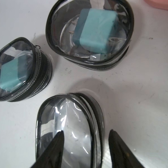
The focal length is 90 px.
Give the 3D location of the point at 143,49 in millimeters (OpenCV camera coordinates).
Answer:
(75, -40, 115)

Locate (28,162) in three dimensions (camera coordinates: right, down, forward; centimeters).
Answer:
(-9.0, 11.9, 15.7)

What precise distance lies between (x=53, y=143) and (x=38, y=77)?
88mm

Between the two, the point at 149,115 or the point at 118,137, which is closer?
the point at 118,137

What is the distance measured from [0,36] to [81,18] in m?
0.207

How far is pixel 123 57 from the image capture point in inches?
4.81

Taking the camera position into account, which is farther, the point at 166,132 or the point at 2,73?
the point at 2,73

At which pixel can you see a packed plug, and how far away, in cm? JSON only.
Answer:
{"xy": [10, 78], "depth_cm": 13.3}

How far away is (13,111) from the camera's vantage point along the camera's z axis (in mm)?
176

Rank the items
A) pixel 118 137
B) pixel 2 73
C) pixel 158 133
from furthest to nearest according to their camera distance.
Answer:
1. pixel 2 73
2. pixel 158 133
3. pixel 118 137

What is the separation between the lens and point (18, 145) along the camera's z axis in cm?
16.7

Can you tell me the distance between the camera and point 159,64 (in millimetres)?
109

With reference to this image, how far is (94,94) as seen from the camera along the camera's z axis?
131 mm

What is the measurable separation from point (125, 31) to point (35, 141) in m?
0.194

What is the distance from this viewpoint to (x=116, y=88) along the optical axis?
122 mm

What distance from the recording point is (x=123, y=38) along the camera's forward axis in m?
0.098

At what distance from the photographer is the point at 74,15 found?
0.118 metres

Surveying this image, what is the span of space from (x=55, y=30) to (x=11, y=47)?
8.1cm
